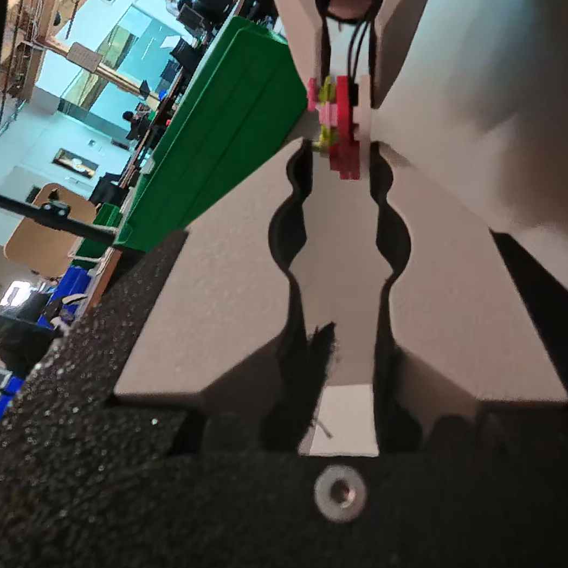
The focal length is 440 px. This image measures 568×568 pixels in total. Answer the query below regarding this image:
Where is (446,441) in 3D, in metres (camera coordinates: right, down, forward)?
(0.022, 0.020, 0.061)

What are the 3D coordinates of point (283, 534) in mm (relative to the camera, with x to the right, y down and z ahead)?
(1, 25, 54)

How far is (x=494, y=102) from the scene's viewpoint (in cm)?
19.9

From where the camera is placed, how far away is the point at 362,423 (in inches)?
8.42

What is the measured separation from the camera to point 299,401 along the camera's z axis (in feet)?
0.84

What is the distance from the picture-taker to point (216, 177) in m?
0.49

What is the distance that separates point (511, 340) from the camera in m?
0.07

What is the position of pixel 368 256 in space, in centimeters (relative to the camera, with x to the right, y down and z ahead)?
(5.2, -1.8, 25.4)

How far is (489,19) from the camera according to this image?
224 mm

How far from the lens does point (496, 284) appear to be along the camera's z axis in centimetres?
8.0

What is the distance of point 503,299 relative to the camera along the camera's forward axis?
0.252ft

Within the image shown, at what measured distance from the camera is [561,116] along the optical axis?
16.1 cm
